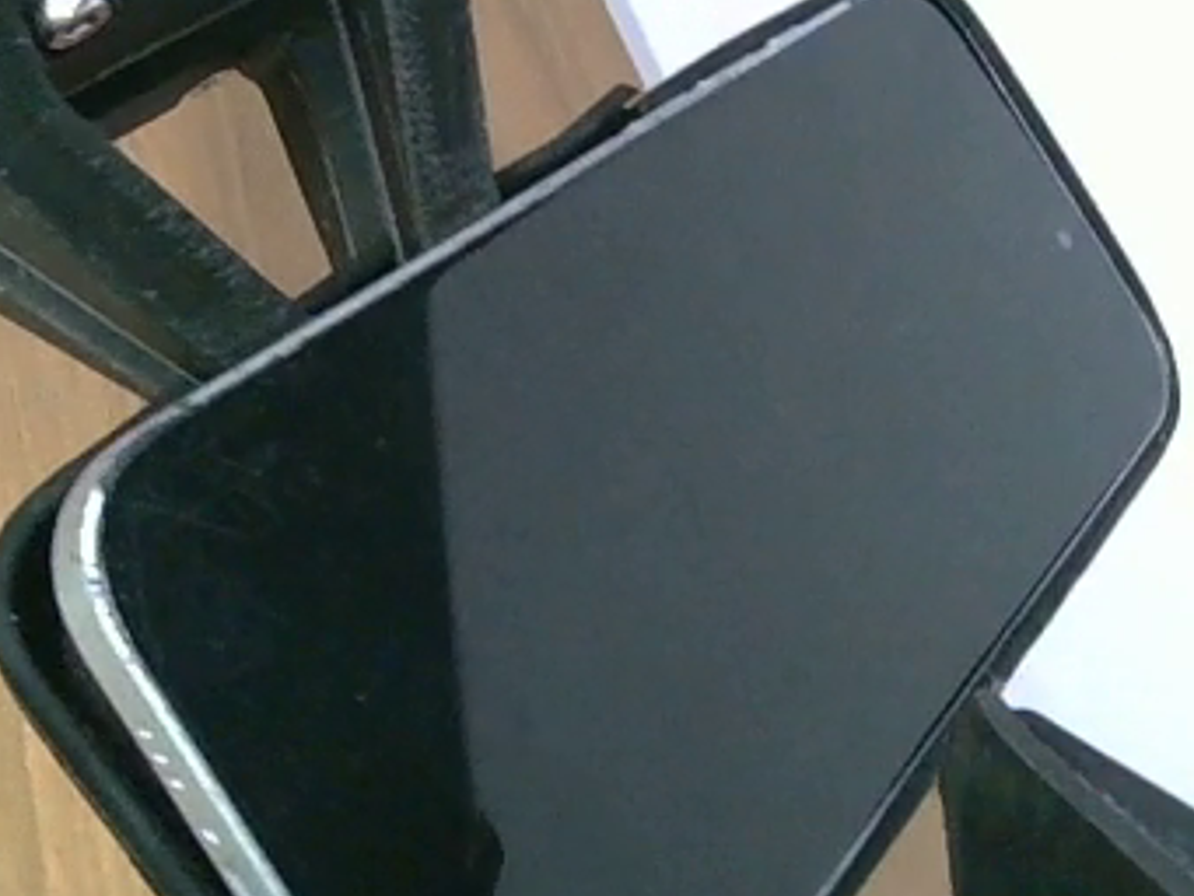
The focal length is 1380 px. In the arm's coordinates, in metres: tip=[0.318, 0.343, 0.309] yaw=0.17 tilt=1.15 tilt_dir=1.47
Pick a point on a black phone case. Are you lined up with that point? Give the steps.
Black phone case: pixel (43, 670)
Where the gripper would land, going straight down: (374, 833)
Offset right in the picture ≈ -0.023 m
Offset up in the picture ≈ 0.015 m
Picture right, in the arm's axes = (cos(yaw), sin(yaw)) = (cos(0.17), sin(0.17)) = (0.986, 0.169)
Picture up, in the arm's axes = (-sin(yaw), cos(yaw)) = (-0.169, 0.986)
Move = offset right × picture right + offset up × picture up = -0.023 × (0.986, 0.169) + 0.015 × (-0.169, 0.986) = (-0.025, 0.011) m
Target = tip + move = (0.318, 0.343) + (-0.025, 0.011) = (0.293, 0.354) m
Distance to move = √((-0.025)² + 0.011²) = 0.027 m
Lined up (within 0.02 m)? 0.027 ≥ 0.02, so no
